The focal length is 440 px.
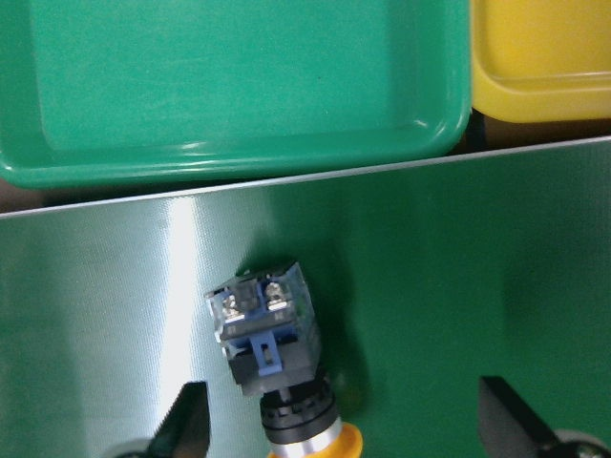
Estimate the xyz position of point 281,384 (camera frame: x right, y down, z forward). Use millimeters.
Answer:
(-9, 52, 150)

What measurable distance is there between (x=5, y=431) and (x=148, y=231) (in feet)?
0.387

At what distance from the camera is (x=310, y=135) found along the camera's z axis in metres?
0.234

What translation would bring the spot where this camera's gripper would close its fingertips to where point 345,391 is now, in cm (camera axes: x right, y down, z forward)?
(0.4, 1.0, 2.3)

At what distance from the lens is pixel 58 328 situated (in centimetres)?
19.3

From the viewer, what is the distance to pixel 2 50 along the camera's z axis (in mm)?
233

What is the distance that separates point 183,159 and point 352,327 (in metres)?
0.118

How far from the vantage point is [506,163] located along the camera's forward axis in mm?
167

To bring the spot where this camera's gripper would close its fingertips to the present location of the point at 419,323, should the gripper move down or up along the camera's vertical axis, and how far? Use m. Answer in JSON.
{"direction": "up", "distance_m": 0.020}

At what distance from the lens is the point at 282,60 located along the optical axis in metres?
0.233

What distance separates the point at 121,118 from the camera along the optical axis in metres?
0.245

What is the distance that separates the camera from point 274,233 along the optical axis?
0.179 meters

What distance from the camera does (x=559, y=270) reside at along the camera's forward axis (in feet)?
0.557

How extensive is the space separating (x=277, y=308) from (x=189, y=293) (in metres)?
0.051

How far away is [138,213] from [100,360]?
0.068 m

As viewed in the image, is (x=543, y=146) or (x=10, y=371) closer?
(x=543, y=146)

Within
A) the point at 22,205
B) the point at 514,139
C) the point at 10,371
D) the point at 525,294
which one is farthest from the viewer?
the point at 22,205

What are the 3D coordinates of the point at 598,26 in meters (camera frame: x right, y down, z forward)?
(0.145, -0.101, 0.220)

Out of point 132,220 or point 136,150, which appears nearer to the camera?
point 132,220

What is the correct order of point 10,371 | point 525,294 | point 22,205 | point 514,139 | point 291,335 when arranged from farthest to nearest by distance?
point 22,205
point 514,139
point 10,371
point 525,294
point 291,335

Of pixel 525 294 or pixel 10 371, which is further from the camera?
pixel 10 371

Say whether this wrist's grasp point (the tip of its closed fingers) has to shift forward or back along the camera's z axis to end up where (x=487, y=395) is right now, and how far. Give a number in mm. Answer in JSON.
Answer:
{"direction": "back", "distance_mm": 24}

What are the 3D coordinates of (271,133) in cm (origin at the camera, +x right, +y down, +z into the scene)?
(-1.9, -5.1, 23.7)

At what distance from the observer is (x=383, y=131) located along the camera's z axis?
226 mm

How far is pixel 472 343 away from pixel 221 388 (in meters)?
0.105

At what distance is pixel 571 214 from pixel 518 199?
20 millimetres

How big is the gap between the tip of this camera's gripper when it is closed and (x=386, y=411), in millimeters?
35
